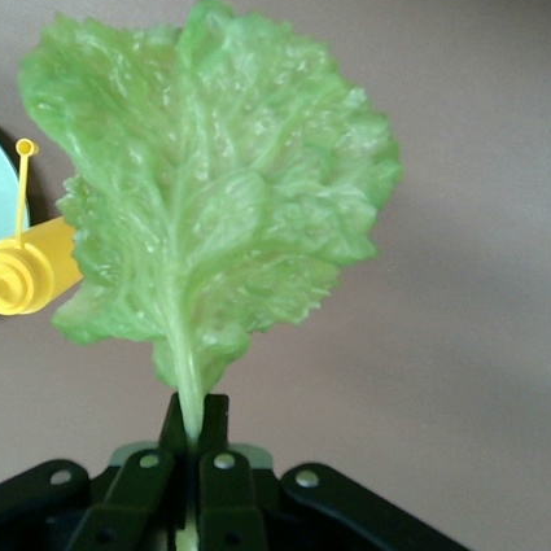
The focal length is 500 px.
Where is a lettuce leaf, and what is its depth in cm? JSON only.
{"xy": [239, 169], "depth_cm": 14.1}
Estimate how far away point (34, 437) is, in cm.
48.5
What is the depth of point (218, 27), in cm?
14.0
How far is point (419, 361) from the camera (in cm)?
42.2
